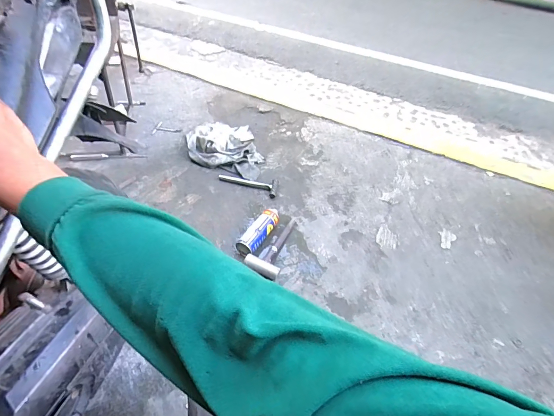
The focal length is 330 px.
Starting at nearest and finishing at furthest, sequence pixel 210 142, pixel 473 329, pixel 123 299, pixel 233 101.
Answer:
1. pixel 123 299
2. pixel 473 329
3. pixel 210 142
4. pixel 233 101

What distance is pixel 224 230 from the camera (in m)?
1.20

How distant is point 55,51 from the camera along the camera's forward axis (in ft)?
1.39

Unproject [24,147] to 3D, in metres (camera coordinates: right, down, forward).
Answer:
(-0.224, -0.054, 0.289)

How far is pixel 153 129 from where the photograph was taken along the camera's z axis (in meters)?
1.60

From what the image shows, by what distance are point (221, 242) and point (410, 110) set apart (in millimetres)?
1553

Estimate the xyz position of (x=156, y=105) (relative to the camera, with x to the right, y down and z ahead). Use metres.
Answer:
(-0.663, -0.567, 1.795)

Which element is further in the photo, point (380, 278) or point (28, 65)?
point (380, 278)

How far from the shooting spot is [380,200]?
1.39 meters

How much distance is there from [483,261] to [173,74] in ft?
6.57

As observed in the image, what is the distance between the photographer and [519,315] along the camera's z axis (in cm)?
104.2

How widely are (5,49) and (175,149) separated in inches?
45.71

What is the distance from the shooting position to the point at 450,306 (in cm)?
105.7

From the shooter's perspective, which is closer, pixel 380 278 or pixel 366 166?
pixel 380 278

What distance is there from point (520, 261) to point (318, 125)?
42.83 inches

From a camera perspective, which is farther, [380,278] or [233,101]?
[233,101]

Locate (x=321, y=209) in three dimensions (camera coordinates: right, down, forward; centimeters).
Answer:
(17.9, 0.5, 131.5)

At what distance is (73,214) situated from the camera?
24.7 cm

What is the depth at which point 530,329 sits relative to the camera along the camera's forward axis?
3.314 feet

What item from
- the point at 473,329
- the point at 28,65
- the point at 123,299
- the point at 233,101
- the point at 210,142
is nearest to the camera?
the point at 123,299

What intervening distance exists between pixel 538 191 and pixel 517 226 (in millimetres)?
349

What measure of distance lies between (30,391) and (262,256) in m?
0.71

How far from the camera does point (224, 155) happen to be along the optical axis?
144.9 centimetres
